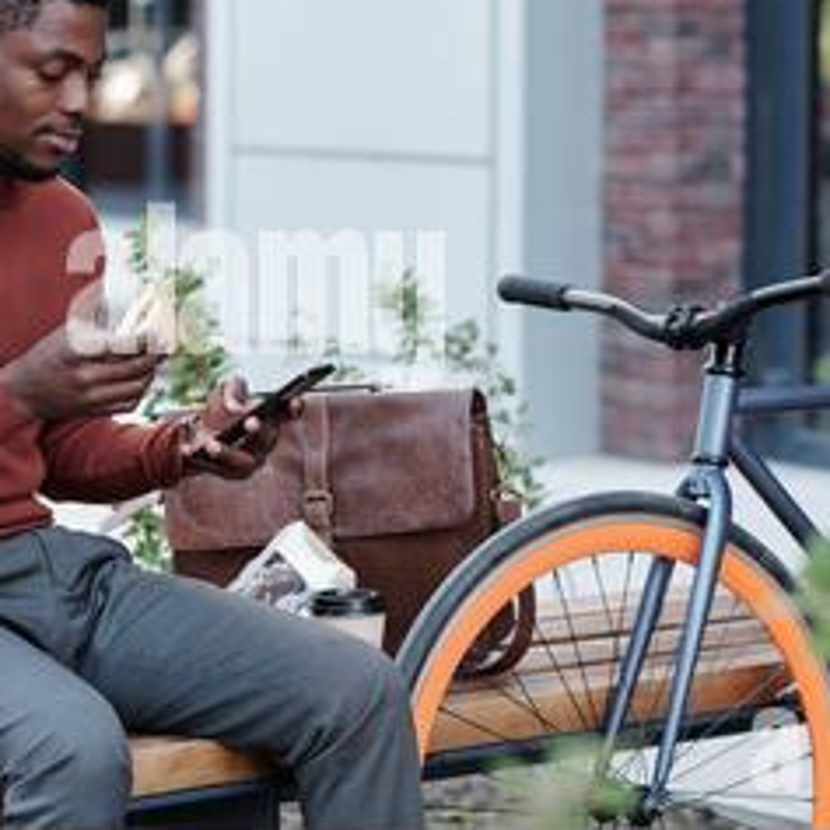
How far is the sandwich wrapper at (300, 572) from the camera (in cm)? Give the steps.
Opposite edges: (303, 521), (233, 592)
Actual size ≈ 12.6 cm
Apparent size = √((303 − 233)² + (592 − 521)²) = 100 px
Focal length ≈ 3100 px
Depth = focal length × actual size ÷ apparent size = 3100 × 12.6 ÷ 100 = 390.6 cm
